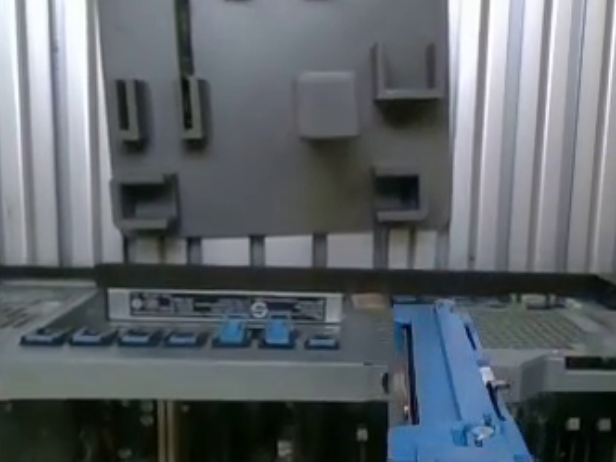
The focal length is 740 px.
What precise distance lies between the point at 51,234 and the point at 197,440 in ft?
0.51

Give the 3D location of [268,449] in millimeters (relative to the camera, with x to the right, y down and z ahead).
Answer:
(-25, 138, 460)

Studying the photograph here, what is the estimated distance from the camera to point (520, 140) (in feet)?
1.51

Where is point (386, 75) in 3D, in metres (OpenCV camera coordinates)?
(0.049, -0.094, 0.452)

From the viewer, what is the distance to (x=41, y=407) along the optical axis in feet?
1.20

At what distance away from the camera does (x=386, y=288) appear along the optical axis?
17.86 inches

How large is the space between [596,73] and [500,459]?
0.39 metres

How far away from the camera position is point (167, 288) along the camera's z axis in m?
0.46

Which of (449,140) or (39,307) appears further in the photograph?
(449,140)

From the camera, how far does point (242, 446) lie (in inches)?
18.10

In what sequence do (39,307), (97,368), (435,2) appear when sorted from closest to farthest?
(97,368), (39,307), (435,2)

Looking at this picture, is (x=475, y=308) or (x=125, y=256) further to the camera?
(x=125, y=256)

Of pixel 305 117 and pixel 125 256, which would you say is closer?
pixel 305 117

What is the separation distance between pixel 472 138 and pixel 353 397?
0.726 ft

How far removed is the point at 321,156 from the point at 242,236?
7.0 centimetres

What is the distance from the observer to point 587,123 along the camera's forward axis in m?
0.46

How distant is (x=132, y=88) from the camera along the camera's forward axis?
438 mm

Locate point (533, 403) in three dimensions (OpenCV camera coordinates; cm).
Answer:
(14.5, 11.1, 45.2)

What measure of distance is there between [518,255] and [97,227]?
0.874ft

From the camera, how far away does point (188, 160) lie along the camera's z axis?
1.511ft

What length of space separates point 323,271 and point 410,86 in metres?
0.13

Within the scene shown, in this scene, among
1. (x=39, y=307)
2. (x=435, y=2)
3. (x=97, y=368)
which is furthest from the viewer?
(x=435, y=2)

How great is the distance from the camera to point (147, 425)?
0.46m
